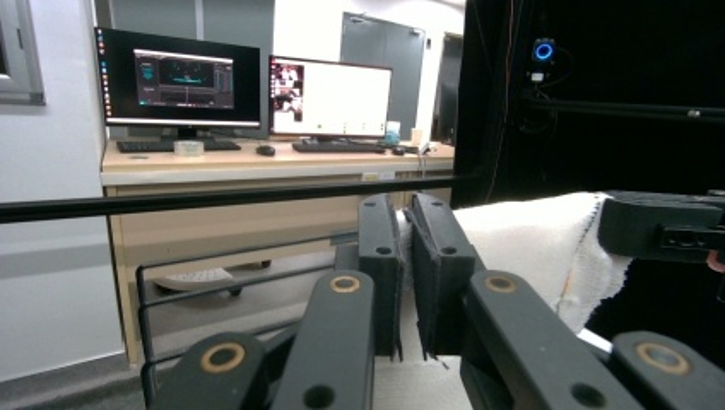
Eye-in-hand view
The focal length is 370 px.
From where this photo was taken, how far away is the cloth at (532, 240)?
0.5 feet
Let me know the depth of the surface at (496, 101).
4.7 feet
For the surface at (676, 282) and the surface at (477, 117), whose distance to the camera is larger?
the surface at (477, 117)
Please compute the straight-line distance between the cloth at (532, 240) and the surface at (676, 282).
4.5 feet
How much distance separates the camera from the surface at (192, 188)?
4.1 feet
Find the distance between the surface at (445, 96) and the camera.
8.4 feet
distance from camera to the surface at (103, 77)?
4.5 feet
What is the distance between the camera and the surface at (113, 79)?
4.6 feet
